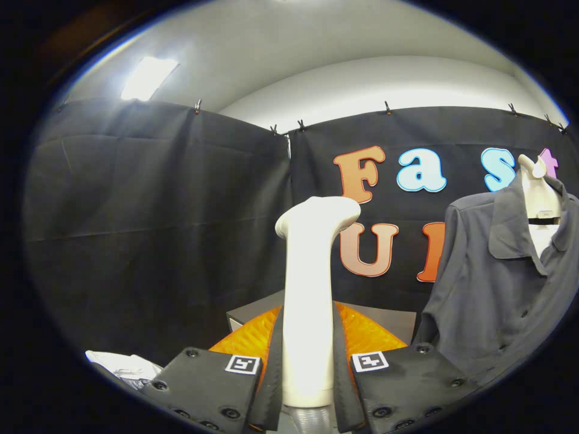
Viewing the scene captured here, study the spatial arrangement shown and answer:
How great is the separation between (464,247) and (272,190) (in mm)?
993

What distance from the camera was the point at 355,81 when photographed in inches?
49.49

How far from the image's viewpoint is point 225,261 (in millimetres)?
841

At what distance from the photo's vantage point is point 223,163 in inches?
34.33

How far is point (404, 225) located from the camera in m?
0.81

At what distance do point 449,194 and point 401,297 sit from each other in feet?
2.02

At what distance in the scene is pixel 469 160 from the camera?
578mm

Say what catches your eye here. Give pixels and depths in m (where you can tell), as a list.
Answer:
- black cloth wall [158, 229]: 0.623 m
- garment steamer [310, 289]
- pale mannequin torso [538, 199]

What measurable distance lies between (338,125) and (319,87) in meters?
0.93

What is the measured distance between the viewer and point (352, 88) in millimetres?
1283

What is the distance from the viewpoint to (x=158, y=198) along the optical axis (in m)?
0.63

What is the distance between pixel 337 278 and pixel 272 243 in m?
0.43

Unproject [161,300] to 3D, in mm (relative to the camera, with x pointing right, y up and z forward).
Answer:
(-512, -360, 584)

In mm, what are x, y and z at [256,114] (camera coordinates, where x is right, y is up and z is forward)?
(-429, 1411, 2050)

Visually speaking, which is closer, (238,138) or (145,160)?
(145,160)

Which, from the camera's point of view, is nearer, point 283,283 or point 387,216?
point 387,216

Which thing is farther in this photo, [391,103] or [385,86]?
[385,86]

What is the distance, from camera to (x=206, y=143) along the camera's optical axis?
31.49 inches
